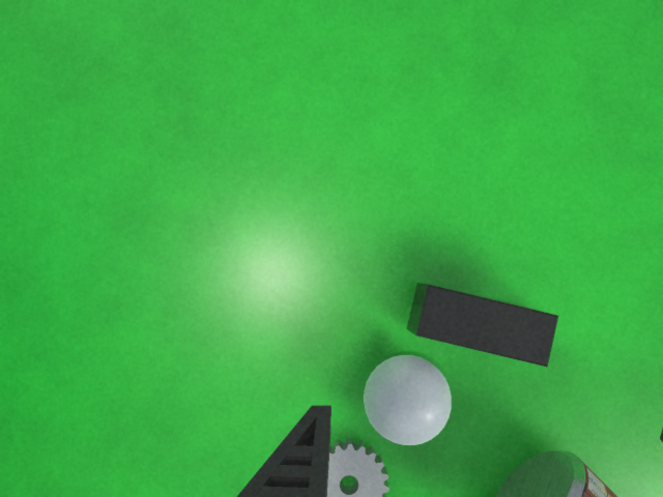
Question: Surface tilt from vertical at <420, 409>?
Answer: 82 degrees

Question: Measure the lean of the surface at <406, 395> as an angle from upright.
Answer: 69 degrees

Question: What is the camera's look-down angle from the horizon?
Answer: 87 degrees

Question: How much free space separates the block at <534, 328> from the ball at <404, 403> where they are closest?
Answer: 1.4 cm

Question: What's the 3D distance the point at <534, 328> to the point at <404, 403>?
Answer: 9.6 cm

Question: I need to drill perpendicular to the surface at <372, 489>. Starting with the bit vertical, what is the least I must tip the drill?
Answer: 0 degrees

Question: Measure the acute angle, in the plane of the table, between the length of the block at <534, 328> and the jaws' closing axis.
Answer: 12 degrees

